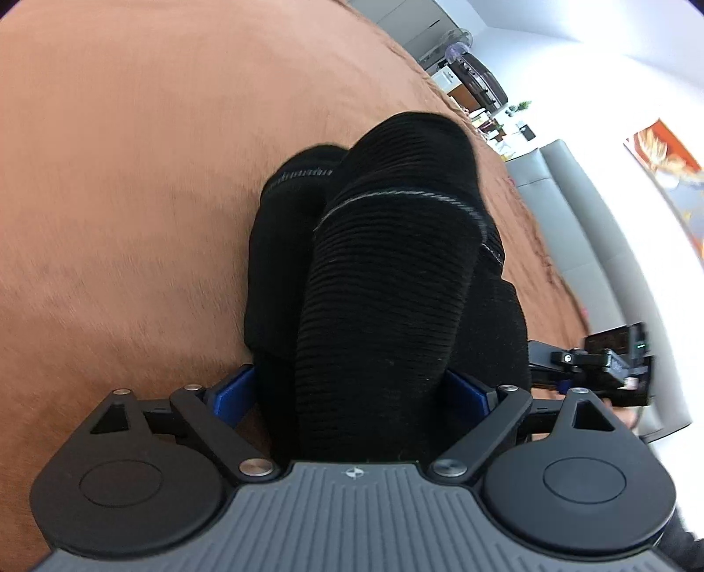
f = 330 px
Query: Looking at this photo, what's the depth of the point at (119, 133) (centimetres)?
Result: Depth: 13.7 cm.
Query: Check whether the distance from the camera to the point at (173, 237) exceeds 32 cm. Write 1 for yes and 0 for no.
Result: 0
Query: Determine whether the point at (602, 192) is positioned at a distance of less than 90 cm from the camera. Write 1 for yes and 0 for no.
Result: 0
Query: Which is closest to the camera between the point at (452, 60) and the point at (239, 131)?
Result: The closer one is the point at (239, 131).
Query: What is the depth value of the point at (132, 327) (centimetres)?
Result: Approximately 11.8 cm.
Query: Tell me the distance from the camera to the point at (508, 72). [centimetres]
Result: I'd estimate 270.8 cm.
